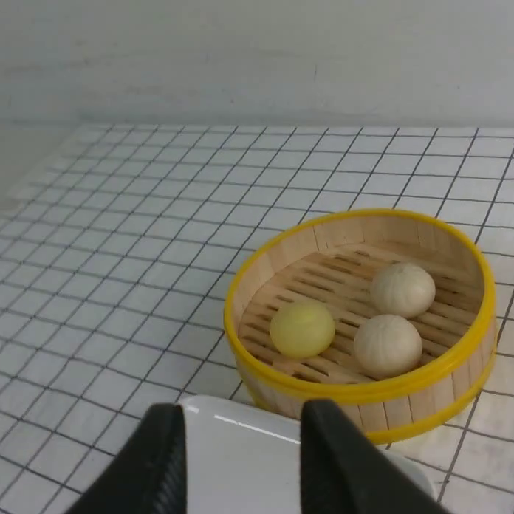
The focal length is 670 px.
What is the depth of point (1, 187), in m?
1.07
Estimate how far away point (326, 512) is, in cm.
9.6
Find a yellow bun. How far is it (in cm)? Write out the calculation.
Location: (303, 322)
Edges: (269, 333), (334, 325)
Apparent size = sqrt((334 - 269)^2 + (333 - 325)^2) = 65 px
Actual size ≈ 5.4 cm
Depth = focal length * actual size / apparent size = 670 * 5.4 / 65 = 55.7 cm
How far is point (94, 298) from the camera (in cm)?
77.3
